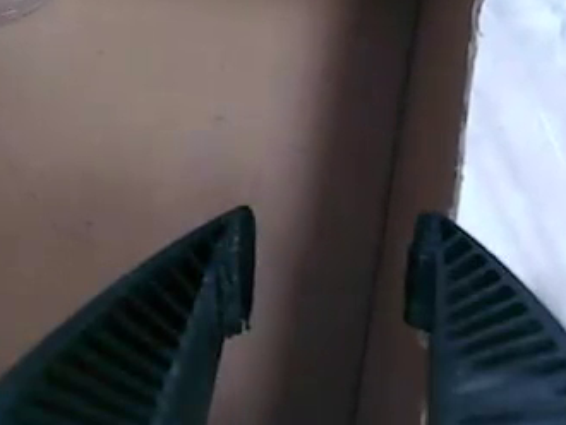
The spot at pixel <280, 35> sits 21 cm from the camera.
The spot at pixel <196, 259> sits 12 cm from the camera.
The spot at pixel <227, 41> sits 21 cm from the camera.
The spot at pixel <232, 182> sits 20 cm from the camera.
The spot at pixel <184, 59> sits 21 cm from the camera.
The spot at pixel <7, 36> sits 21 cm from the camera.
